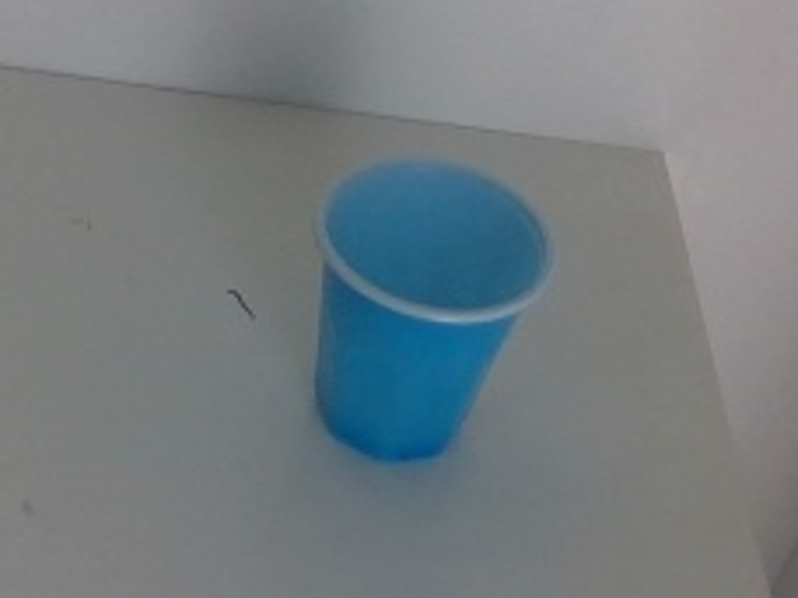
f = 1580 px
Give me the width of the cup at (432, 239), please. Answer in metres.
0.058
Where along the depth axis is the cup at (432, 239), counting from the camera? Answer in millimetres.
499
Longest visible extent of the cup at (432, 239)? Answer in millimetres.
93
